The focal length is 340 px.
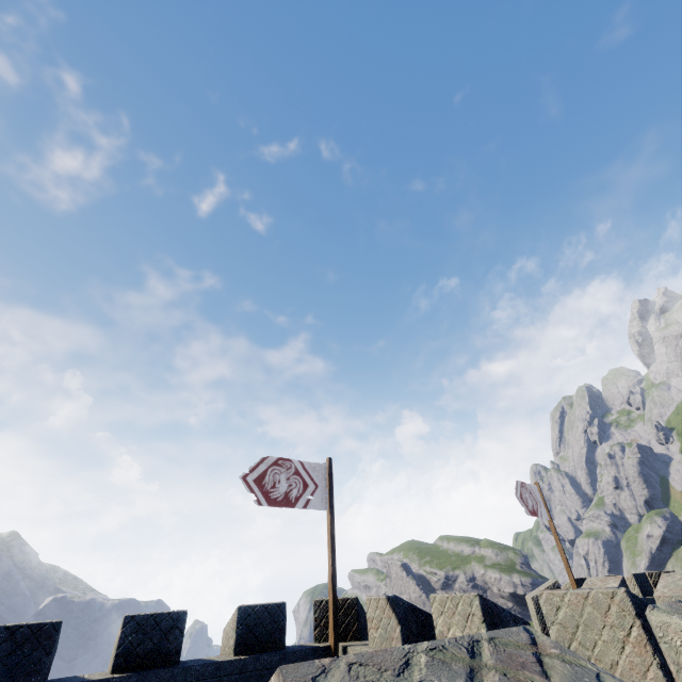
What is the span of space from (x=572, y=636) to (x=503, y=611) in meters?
1.69

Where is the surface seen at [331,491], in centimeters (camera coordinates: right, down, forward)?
(-29, 479, 1084)

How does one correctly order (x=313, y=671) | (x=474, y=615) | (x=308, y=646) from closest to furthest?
1. (x=313, y=671)
2. (x=474, y=615)
3. (x=308, y=646)

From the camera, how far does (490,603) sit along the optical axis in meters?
6.27

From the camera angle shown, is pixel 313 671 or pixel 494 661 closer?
pixel 313 671

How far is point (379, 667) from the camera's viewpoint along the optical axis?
1.20 meters

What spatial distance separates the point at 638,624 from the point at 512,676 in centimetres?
494

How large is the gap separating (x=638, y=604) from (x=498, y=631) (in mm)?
4740

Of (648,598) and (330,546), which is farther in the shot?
(648,598)

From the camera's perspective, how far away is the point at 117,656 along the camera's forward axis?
7.31 m

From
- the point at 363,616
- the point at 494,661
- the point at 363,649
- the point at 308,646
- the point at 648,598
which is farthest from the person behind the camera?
the point at 648,598

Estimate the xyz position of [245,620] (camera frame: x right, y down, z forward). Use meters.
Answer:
(-2.43, 7.13, 8.70)

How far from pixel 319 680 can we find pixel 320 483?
10381 mm

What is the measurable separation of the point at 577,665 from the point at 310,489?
9942mm

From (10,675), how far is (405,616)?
792 cm

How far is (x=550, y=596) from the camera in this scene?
522 centimetres

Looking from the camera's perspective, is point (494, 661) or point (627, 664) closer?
point (494, 661)

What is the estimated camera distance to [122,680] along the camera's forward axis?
6.99 meters

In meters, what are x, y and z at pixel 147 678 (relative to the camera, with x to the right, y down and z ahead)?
(-4.07, 7.09, 7.17)

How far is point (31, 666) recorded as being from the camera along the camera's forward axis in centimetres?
670

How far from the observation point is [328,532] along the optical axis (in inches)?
401

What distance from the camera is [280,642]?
881 centimetres

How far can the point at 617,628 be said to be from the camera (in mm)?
4465
